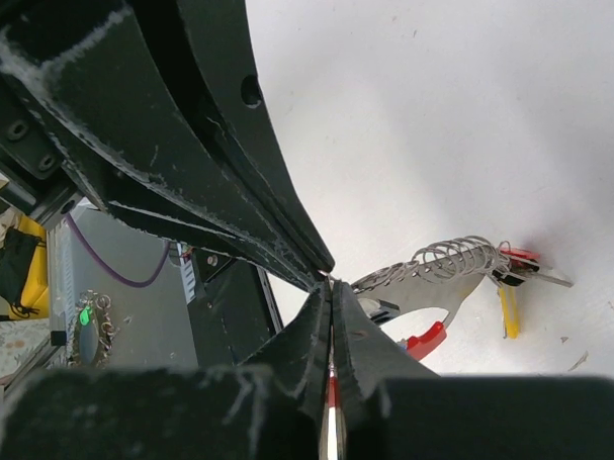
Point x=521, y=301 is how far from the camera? Around 306 mm.
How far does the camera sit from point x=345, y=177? I'd estimate 445 mm.
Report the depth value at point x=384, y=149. It's 418 mm away.
